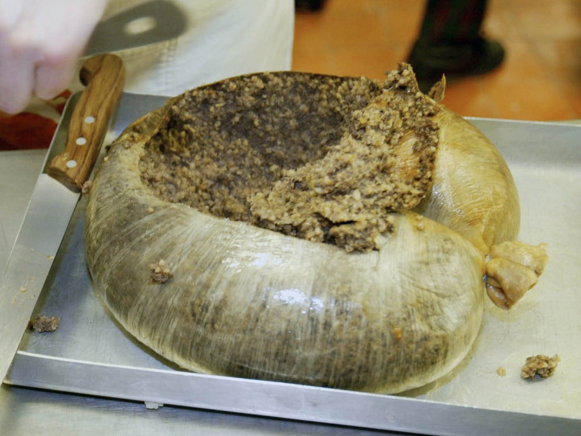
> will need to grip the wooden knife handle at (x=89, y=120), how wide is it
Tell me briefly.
About 2.9cm across.
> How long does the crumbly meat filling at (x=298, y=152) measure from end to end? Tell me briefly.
I'd say 20.6cm.
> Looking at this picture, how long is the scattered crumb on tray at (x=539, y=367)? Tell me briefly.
It's 2.8cm long.
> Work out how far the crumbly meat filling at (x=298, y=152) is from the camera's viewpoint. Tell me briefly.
Looks like 69.3cm.
